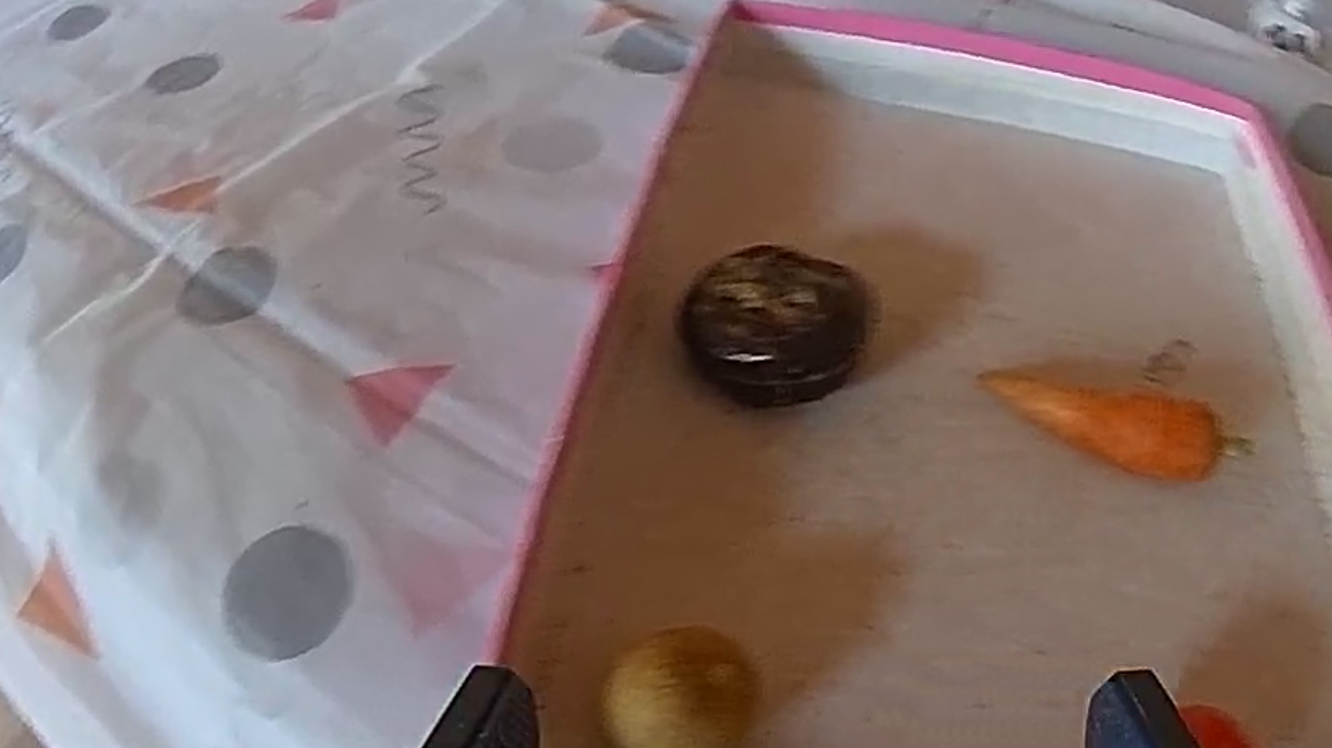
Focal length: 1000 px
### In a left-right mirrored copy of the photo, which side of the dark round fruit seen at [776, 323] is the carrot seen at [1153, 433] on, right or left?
left

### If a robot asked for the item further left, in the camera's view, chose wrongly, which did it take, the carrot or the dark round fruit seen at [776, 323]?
the carrot

